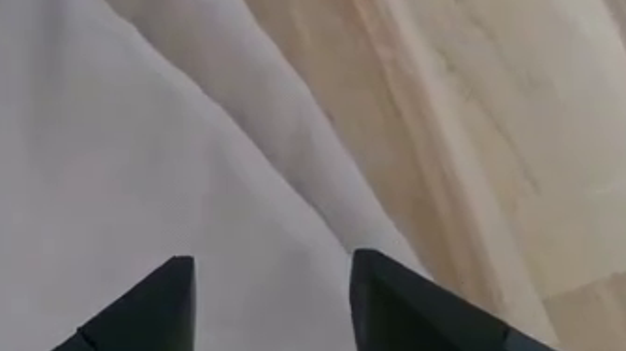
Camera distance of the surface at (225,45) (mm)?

It's 155 millimetres away.

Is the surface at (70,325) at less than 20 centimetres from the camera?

yes

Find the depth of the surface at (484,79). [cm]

15.9 centimetres, roughly.

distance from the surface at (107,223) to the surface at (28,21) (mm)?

I'd say 57 millimetres.

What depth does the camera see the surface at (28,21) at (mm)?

The surface at (28,21) sits about 149 millimetres away.

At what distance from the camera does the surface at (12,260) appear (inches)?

The camera is 5.7 inches from the surface at (12,260).

